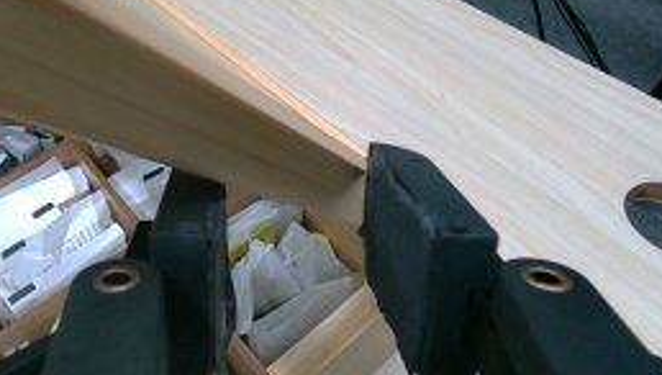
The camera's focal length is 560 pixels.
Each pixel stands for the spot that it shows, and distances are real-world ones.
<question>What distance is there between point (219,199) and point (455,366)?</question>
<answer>approx. 4.1 centimeters</answer>
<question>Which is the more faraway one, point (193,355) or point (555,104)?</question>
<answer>point (555,104)</answer>
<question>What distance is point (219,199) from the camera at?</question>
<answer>approx. 8.3 centimeters</answer>
